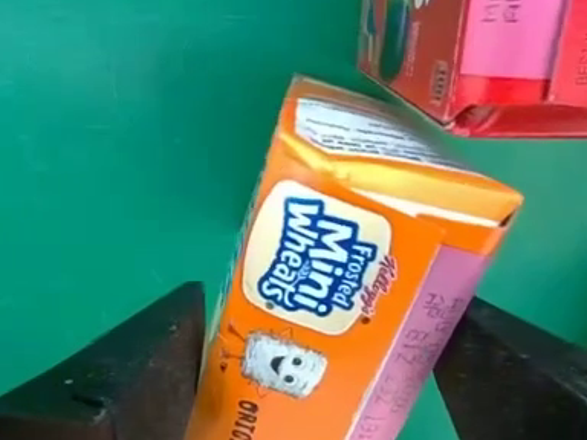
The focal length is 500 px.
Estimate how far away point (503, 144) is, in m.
0.186
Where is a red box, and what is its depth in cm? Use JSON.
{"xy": [551, 43], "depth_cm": 6.7}
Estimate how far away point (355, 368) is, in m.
0.087
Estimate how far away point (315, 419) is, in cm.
9.1
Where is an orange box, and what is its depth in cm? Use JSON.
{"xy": [375, 231], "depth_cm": 7.8}
